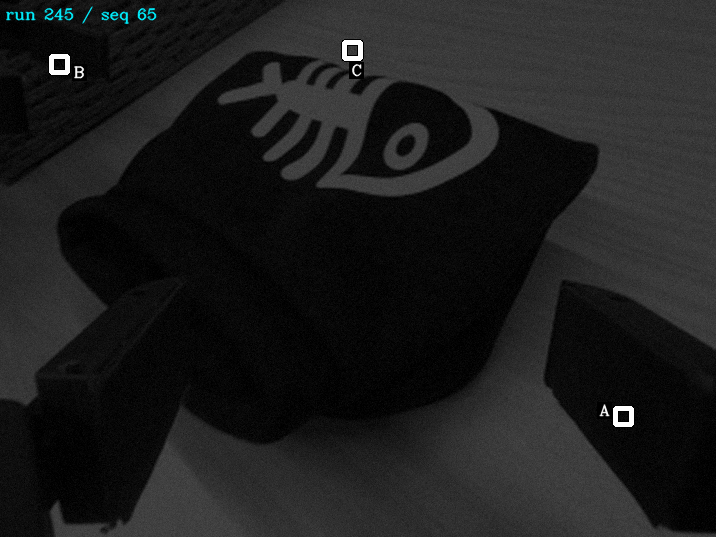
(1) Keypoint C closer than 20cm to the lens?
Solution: no
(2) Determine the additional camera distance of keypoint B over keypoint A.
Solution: 16.2cm
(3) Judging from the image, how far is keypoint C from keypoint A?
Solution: 33.1cm
